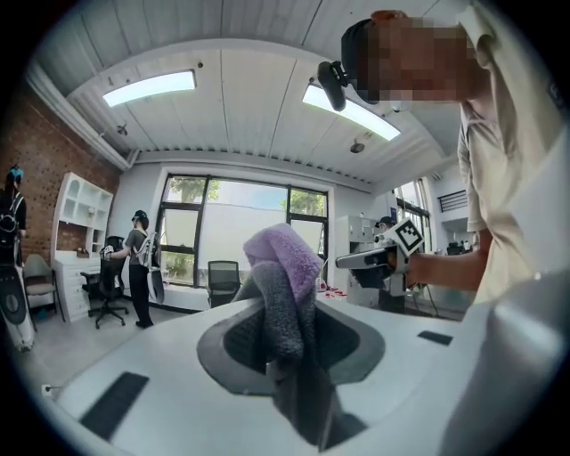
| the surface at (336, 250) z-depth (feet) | 8.6 |
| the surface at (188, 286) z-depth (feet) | 6.7 |
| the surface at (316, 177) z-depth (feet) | 8.9 |
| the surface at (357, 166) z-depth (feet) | 8.3 |
